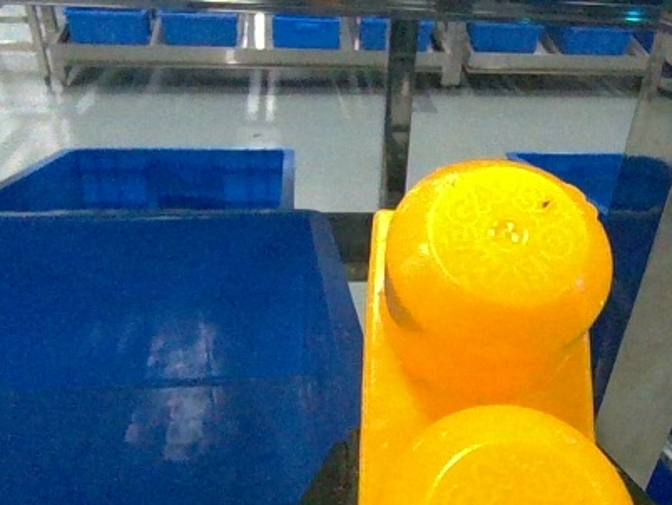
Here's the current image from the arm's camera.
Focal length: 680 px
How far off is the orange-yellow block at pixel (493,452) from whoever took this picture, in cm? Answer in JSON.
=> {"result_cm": 6.3}
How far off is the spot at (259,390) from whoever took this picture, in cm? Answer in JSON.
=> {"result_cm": 62.0}
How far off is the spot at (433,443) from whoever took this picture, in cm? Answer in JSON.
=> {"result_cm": 6.6}
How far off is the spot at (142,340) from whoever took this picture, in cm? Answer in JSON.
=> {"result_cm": 62.8}
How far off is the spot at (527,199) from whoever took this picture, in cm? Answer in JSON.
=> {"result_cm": 7.2}
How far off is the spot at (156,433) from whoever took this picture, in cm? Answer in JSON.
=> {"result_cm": 57.1}
